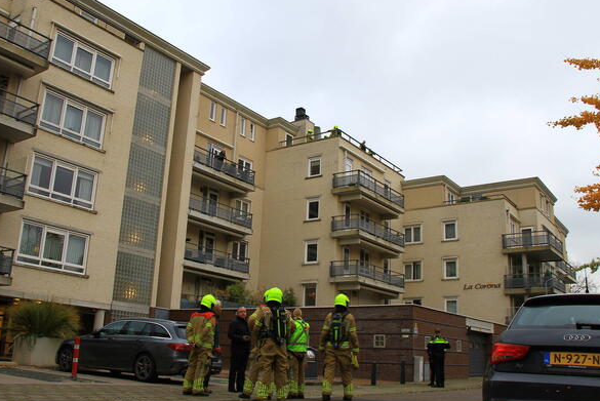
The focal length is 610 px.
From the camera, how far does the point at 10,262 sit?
22995 mm

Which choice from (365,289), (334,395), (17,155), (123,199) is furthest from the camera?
(365,289)

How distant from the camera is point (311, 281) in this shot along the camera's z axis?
131 ft

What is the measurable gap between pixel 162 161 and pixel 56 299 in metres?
9.86

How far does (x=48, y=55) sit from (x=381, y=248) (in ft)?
82.4

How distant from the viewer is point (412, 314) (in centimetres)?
2632

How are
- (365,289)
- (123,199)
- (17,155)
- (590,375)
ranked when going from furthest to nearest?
(365,289) → (123,199) → (17,155) → (590,375)

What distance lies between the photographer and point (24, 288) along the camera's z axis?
24415 mm

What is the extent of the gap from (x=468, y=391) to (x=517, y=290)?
85.4ft

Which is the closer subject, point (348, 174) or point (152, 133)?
point (152, 133)

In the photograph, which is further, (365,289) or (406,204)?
(406,204)

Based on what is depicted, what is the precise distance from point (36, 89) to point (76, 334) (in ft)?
36.6

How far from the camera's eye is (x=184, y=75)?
119 feet

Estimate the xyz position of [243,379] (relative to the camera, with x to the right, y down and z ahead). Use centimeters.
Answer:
(-126, 400, 1366)

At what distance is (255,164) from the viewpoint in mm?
43967

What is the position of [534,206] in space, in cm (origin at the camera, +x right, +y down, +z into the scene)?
(1945, 51, 5070)

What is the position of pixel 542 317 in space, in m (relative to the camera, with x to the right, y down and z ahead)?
(2.47, 1.19, 6.27)

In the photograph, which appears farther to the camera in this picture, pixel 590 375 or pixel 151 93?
pixel 151 93

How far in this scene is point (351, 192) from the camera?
39.9 meters

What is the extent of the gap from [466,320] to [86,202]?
20.0 metres

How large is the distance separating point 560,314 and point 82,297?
78.7 feet

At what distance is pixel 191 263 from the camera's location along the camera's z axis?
112 feet

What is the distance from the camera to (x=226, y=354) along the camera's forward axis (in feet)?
96.7
